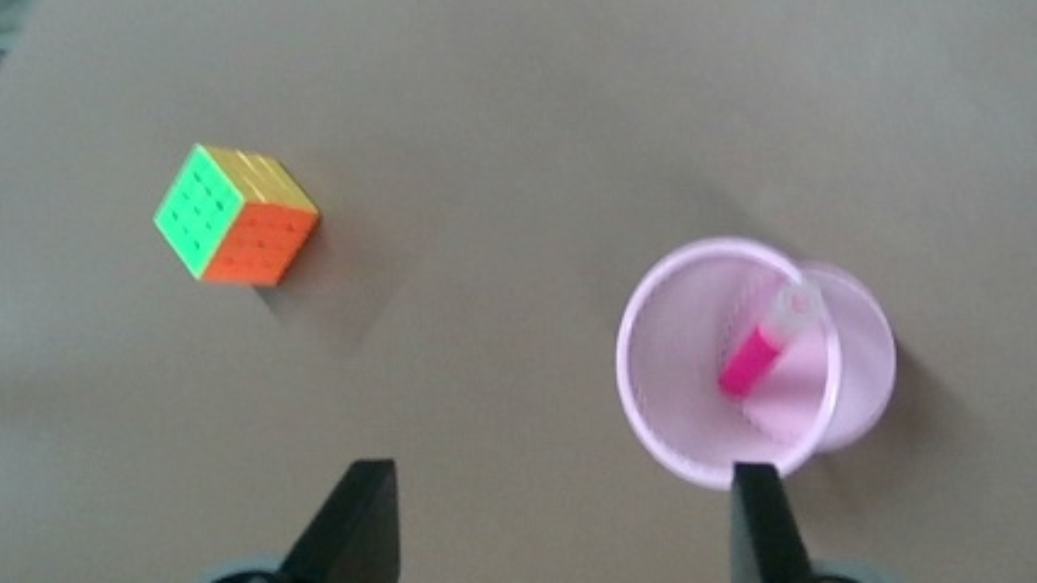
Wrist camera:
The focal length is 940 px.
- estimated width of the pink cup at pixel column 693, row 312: 0.09 m
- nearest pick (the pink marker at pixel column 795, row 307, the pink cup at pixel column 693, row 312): the pink marker
